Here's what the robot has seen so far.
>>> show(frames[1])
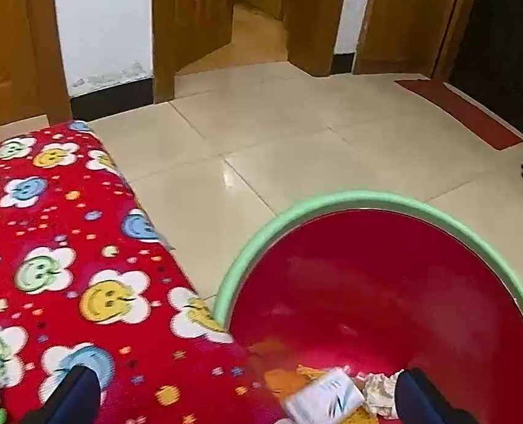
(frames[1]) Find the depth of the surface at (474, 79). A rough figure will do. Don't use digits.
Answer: Two hundred fourteen centimetres
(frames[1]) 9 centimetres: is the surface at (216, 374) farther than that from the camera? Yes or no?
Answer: Yes
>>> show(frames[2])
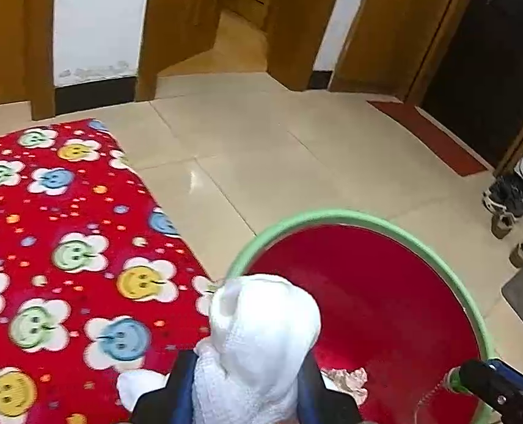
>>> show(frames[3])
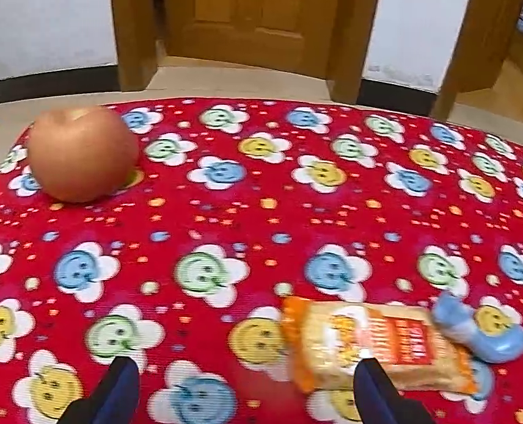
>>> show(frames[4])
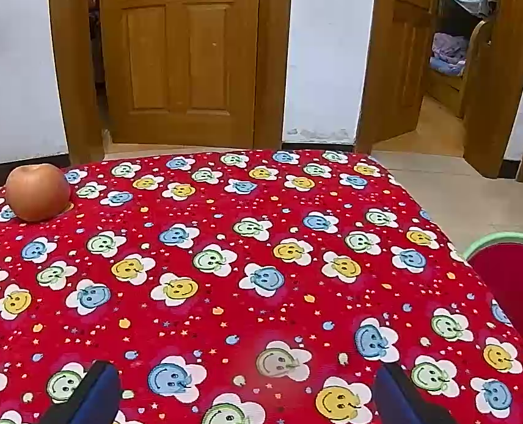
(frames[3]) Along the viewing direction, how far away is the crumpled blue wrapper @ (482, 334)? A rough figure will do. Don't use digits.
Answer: Sixteen centimetres
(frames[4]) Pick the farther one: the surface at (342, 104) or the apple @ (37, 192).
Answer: The surface at (342, 104)
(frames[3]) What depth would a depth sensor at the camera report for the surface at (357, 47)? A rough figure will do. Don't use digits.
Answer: One hundred thirty-four centimetres
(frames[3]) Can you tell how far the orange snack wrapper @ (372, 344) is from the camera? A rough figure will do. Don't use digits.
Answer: Sixteen centimetres
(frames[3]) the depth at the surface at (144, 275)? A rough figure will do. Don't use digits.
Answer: Twenty centimetres
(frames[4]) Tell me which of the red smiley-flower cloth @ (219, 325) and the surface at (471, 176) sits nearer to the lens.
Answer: The red smiley-flower cloth @ (219, 325)
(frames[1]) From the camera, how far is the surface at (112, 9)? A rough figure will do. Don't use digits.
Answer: One hundred fifteen centimetres
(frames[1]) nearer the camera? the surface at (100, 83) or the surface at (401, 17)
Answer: The surface at (100, 83)
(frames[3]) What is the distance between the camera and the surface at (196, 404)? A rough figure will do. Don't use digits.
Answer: Fifteen centimetres
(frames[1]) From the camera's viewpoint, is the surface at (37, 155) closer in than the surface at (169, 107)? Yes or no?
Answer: Yes
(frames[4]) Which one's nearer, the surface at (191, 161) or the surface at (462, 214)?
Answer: The surface at (191, 161)
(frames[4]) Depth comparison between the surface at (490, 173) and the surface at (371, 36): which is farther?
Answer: The surface at (490, 173)
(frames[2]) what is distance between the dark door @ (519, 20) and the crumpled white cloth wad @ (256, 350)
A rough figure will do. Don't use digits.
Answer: Two hundred sixty-three centimetres
